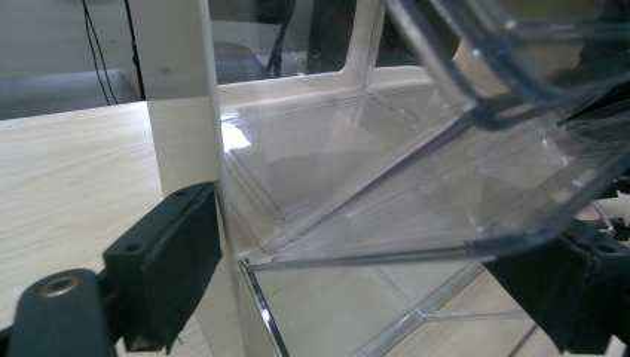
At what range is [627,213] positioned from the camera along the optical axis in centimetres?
36.6

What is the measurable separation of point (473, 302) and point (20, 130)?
1.498 ft

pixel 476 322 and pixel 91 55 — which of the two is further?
pixel 91 55

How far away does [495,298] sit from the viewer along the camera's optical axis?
10.40 inches

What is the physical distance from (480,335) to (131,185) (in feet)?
1.03

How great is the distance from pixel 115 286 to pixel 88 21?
1.59 meters

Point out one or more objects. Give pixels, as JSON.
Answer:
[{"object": "clear drawer", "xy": [446, 194]}, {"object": "white side wall", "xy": [179, 112]}]

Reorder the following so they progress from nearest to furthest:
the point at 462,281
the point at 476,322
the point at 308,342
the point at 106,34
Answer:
the point at 308,342 < the point at 476,322 < the point at 462,281 < the point at 106,34

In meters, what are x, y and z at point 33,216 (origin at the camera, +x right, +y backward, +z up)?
(-0.220, -0.250, -0.029)

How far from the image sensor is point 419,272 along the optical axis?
26.9 centimetres

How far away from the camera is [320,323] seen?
221 millimetres

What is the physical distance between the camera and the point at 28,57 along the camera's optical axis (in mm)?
1208

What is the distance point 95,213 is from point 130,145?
97 mm

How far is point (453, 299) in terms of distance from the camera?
0.840 ft

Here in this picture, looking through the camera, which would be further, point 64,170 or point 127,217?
point 64,170

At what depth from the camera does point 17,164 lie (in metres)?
0.29

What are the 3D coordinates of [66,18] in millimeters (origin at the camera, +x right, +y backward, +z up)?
(-942, -1210, 605)

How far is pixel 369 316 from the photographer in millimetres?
232
